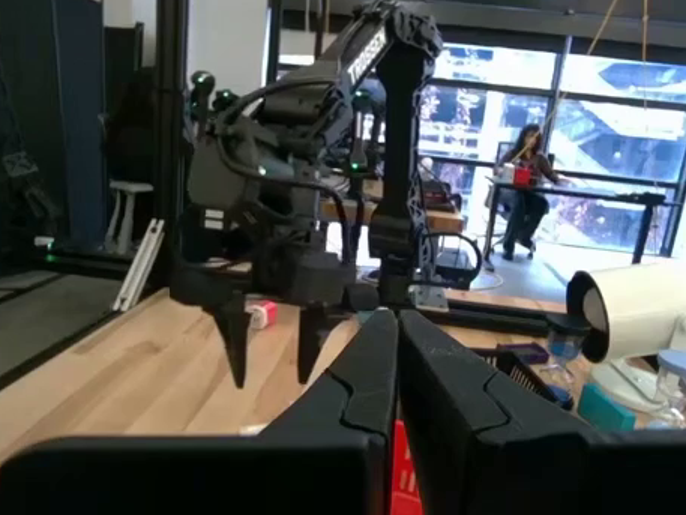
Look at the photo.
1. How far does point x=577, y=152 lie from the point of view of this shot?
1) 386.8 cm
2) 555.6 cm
1
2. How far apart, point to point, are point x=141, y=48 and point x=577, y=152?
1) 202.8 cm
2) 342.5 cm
2
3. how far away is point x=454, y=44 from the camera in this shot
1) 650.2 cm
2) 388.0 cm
2
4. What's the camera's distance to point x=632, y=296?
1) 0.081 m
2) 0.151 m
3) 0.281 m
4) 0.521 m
4
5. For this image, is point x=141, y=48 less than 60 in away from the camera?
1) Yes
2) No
2
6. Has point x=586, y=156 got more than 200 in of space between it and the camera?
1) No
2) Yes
1
